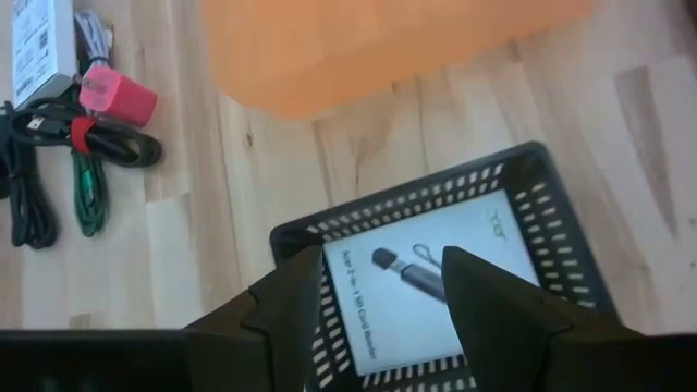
Query: What's the range from the camera to the white printed card at (x=424, y=289)? Give it in millimetres.
Result: The camera is 214mm from the white printed card at (x=424, y=289).
Query: Find the distance between the red-pink plug at (x=118, y=98) and the camera. Give it in millimetres.
Result: The red-pink plug at (x=118, y=98) sits about 273mm away.
Query: The spot at (x=329, y=80) or the spot at (x=542, y=303), which one's closer?
Result: Should be the spot at (x=542, y=303).
